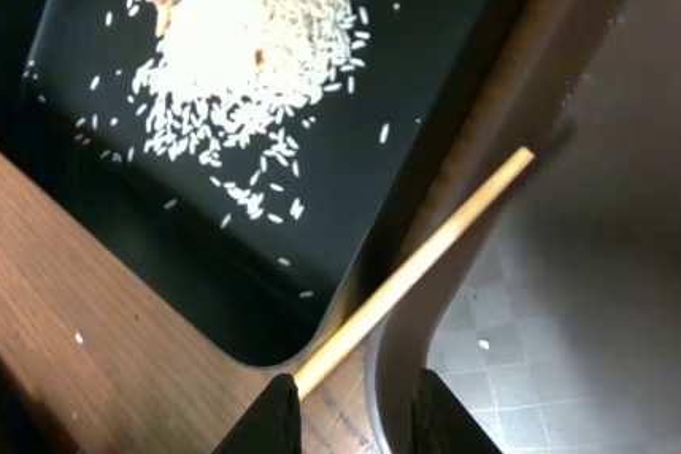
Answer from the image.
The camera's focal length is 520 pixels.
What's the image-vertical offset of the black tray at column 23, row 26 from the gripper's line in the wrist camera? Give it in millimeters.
Move 56 mm up.

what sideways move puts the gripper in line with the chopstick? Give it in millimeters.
Roughly 17 mm right for the chopstick.

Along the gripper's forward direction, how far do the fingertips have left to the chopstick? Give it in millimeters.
About 61 mm, forward only.

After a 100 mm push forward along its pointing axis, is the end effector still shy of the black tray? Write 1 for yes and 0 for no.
1

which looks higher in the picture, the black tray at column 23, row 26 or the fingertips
The black tray at column 23, row 26 is higher in the picture.

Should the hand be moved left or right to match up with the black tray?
Confirmed: left.

